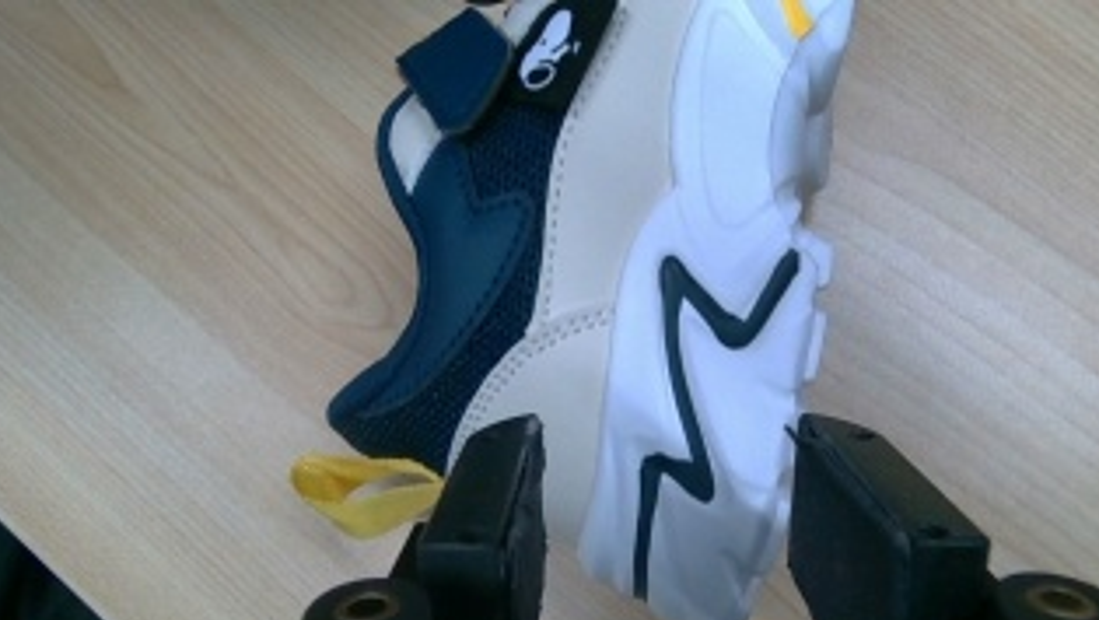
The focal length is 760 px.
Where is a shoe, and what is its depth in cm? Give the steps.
Pixel: (607, 131)
Endpoints: (416, 260), (819, 332)
Apparent size = √((819 − 416)² + (332 − 260)²) = 409 px
Physical size ≈ 7.8 cm
Distance = focal length × physical size / apparent size = 760 × 7.8 / 409 = 14.5 cm
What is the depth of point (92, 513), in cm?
22.1
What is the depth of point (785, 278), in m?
0.13
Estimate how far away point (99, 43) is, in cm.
23.8
